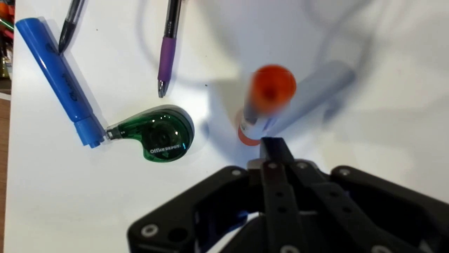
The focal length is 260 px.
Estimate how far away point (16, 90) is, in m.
0.26
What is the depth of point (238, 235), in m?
0.09
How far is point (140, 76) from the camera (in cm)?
25.3
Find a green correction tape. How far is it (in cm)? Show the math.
Location: (166, 135)
Endpoints: (142, 111), (162, 162)
Size in pixels = √((162 − 142)² + (162 − 111)²) = 55 px
Physical size ≈ 5.3 cm
Distance from the camera = focal length × physical size ÷ size in pixels = 260 × 5.3 ÷ 55 = 25.1 cm
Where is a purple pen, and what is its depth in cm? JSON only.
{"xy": [167, 58], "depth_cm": 23.9}
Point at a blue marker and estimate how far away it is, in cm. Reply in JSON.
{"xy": [57, 79], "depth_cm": 23.4}
